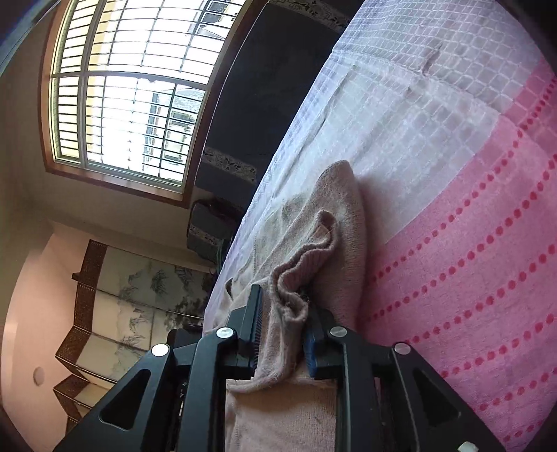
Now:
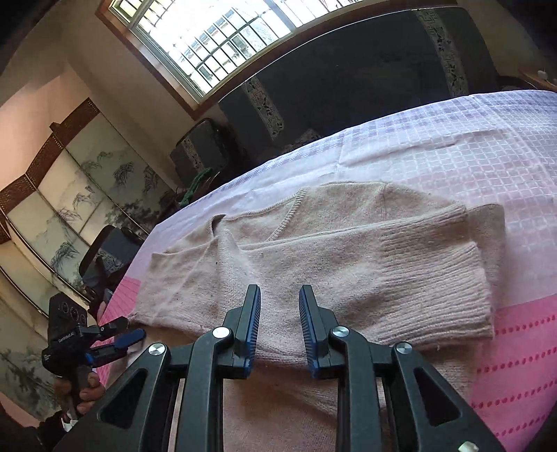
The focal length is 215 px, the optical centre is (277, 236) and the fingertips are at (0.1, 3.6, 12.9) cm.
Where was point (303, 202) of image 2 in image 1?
[256, 245]
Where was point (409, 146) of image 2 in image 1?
[300, 149]
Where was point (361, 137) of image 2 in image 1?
[278, 163]
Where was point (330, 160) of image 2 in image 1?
[268, 197]
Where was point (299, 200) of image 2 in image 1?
[254, 245]
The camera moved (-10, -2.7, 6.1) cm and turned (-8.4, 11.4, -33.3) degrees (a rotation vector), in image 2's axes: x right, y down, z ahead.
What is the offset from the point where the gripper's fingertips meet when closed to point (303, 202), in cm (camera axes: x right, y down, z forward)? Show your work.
Match in image 1: (256, 245)
Lens distortion: small
With the camera's turn undone = (256, 245) rotated by (8.4, -11.4, 33.3) degrees = (221, 189)
Disparity in x = 221 − 303 = -82 px
Pixels from centre = 221 − 277 = -56 px
Depth = (focal length × move right − pixels from centre × move ahead) ÷ disparity = (215 × (-10) − (-56) × 6.1) ÷ (-82) = (-2150 − (-341.6)) ÷ (-82) = -1808.4 ÷ (-82) = 22.1 cm
Right of the camera = (x − centre x) × depth ÷ focal length = (303 − 277) × 22.1 ÷ 215 = 2.7 cm
Down from the camera = (y − centre y) × depth ÷ focal length = (202 − 236) × 22.1 ÷ 215 = -3.5 cm
From the fingertips = (right, down, depth) − fingertips = (2.7, -3.5, 22.1) − (0.1, 3.6, 12.9) = (2.6, -7.1, 9.2) cm
Between the fingers? no
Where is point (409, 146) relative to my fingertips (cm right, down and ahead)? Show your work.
Match in image 1: (300, 149)
Lens distortion: too large to triangulate
Depth by eye ≈ 19.6 cm
Right of the camera ≈ 15.2 cm
Down from the camera ≈ -10.3 cm
From the fingertips = (right, down, depth) − fingertips = (15.2, -10.3, 19.6) − (0.1, 3.6, 12.9) = (15.1, -13.9, 6.7) cm
Between the fingers? no
